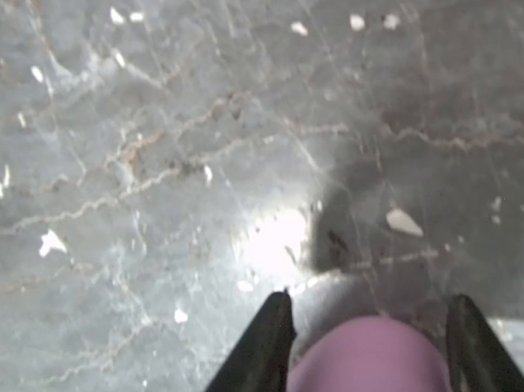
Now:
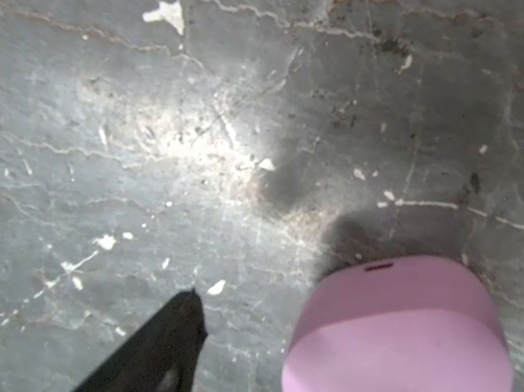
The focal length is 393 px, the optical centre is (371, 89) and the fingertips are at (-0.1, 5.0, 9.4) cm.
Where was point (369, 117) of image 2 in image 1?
[217, 235]
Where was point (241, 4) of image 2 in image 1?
[82, 206]
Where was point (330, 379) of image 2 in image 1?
out of view
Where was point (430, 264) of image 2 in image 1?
[344, 333]
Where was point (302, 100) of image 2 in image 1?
[165, 251]
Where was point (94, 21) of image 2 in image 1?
[20, 275]
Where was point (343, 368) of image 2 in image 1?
out of view
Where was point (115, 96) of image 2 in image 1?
[63, 319]
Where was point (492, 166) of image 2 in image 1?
[338, 217]
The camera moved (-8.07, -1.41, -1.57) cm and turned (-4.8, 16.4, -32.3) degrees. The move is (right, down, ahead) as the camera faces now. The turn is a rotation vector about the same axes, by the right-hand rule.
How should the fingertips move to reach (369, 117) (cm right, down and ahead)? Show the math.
In image 1: (217, 235)
Lens distortion: small
Corrected for the turn = (217, 235) rotated by (4.8, -16.4, 32.3) degrees = (17, 68)
Parallax in x = 17 − 369 = -352 px
Pixels from centre = 17 − 371 = -354 px
Depth = (focal length × move right − pixels from centre × move ahead) / parallax = (393 × (-8.07) − (-354) × (-1.57)) / (-352) = (-3171.51 − 555.78) / (-352) = -3727.29 / (-352) = 10.6 cm
Right of the camera = (x − centre x) × depth / focal length = (369 − 371) × 10.6 / 393 = -0.1 cm
Down from the camera = (y − centre y) × depth / focal length = (117 − 89) × 10.6 / 393 = 0.8 cm
Offset = (right, down, depth) − fingertips = (-0.1, 0.8, 10.6) − (-0.1, 5.0, 9.4) = (0.0, -4.2, 1.2) cm
Between the fingers? no
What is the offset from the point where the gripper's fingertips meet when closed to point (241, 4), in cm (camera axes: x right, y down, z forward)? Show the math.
In image 1: (82, 206)
Lens distortion: small
Corrected for the turn = (82, 206) rotated by (4.8, -16.4, 32.3) degrees = (-156, -61)
Parallax in x = -156 − 241 = -397 px
Pixels from centre = -156 − 371 = -527 px
Depth = (focal length × move right − pixels from centre × move ahead) / parallax = (393 × (-8.07) − (-527) × (-1.57)) / (-397) = (-3171.51 − 827.39) / (-397) = -3998.9 / (-397) = 10.1 cm
Right of the camera = (x − centre x) × depth / focal length = (241 − 371) × 10.1 / 393 = -3.3 cm
Down from the camera = (y − centre y) × depth / focal length = (4 − 89) × 10.1 / 393 = -2.2 cm
Offset = (right, down, depth) − fingertips = (-3.3, -2.2, 10.1) − (-0.1, 5.0, 9.4) = (-3.2, -7.2, 0.7) cm
Between the fingers? no
